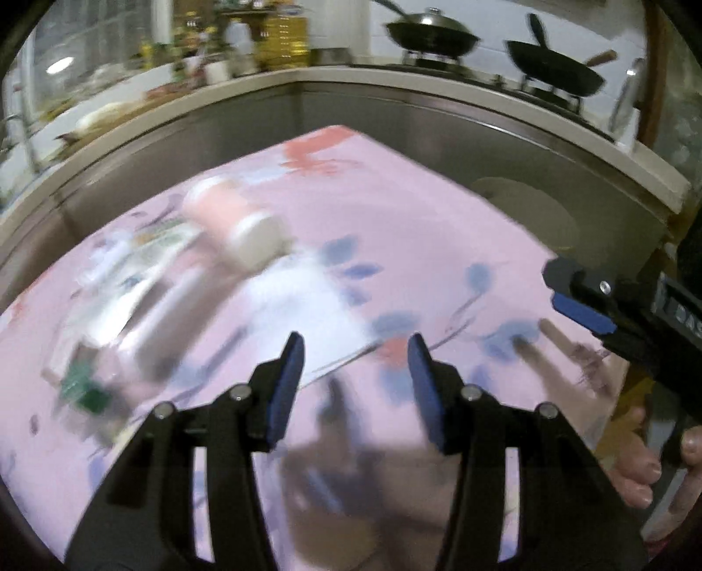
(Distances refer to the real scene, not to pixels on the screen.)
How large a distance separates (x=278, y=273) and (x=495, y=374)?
18.1 centimetres

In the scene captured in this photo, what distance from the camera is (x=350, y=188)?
0.32m

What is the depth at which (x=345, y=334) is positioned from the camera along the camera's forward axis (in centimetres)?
17.7

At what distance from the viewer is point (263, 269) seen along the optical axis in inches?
8.26

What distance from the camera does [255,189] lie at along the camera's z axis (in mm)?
322

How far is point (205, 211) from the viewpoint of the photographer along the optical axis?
18.8cm

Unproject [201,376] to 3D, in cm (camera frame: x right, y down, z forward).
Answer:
(-10.9, 6.9, 16.0)

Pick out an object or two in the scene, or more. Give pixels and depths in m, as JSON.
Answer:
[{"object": "pink flowered cloth", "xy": [395, 211], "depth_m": 0.289}]

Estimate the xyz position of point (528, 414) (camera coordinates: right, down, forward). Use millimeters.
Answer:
(57, 45, 68)

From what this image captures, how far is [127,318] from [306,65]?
112.1cm

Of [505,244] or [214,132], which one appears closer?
[505,244]

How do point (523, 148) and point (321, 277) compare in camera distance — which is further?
point (523, 148)

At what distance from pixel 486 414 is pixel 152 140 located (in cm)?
72.7

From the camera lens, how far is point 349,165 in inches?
14.28

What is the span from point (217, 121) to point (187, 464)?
761 mm

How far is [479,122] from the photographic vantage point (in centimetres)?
49.1

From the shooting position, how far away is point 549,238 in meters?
0.42

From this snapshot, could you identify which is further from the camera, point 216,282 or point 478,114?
point 478,114
